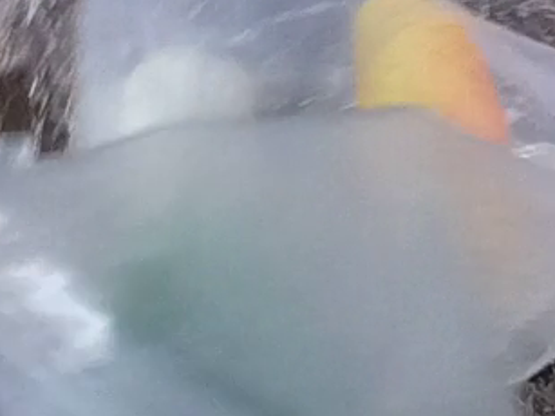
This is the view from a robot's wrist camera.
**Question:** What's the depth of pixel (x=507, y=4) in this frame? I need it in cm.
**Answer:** I'd estimate 25.0 centimeters.

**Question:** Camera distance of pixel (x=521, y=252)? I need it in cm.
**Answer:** The depth is 20.9 centimeters.

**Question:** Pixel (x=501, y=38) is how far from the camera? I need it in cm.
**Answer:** Around 24.5 centimeters.

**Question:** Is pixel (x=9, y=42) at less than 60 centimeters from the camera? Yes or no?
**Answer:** yes

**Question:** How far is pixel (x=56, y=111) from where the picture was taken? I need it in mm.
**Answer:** Depth: 317 millimeters.

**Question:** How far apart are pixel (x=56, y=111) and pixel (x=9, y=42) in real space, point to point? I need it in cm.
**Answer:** Roughly 7.8 centimeters.

